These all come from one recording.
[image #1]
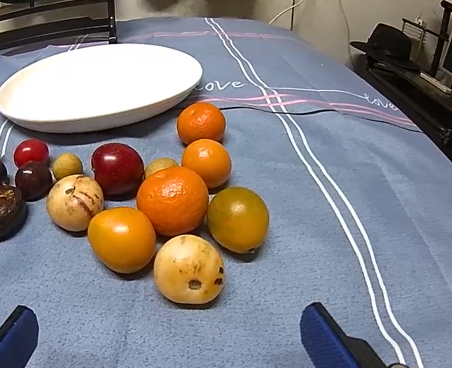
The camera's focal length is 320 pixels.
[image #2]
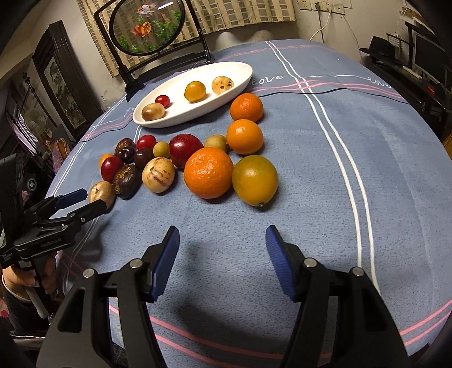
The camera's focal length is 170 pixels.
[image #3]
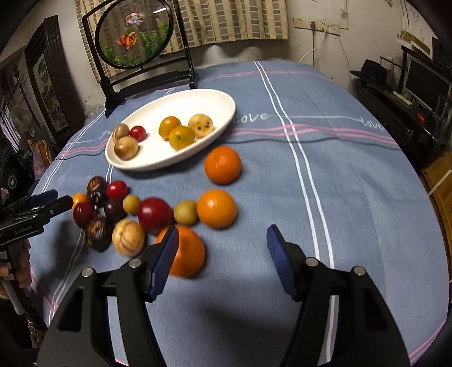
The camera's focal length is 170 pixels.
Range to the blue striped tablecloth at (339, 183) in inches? approximately 6.9 inches
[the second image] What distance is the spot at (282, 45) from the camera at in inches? approximately 16.9 inches
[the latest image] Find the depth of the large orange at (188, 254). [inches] approximately 5.0 inches
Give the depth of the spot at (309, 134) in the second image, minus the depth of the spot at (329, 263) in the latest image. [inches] 2.1 inches
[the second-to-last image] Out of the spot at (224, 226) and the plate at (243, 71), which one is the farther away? the plate at (243, 71)
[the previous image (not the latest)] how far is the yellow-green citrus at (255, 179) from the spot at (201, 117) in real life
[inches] approximately 7.0 inches
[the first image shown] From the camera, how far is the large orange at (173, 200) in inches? approximately 7.1 inches
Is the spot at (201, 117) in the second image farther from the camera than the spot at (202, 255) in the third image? yes
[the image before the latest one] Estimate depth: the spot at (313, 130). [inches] approximately 7.0 inches
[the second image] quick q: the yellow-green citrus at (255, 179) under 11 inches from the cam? yes
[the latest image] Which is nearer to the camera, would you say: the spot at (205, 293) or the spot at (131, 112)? the spot at (205, 293)
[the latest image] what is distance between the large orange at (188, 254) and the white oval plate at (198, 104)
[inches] approximately 12.4 inches
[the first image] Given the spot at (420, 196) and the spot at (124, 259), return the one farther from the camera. the spot at (420, 196)
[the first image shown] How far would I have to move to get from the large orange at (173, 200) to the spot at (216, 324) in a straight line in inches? approximately 2.9 inches
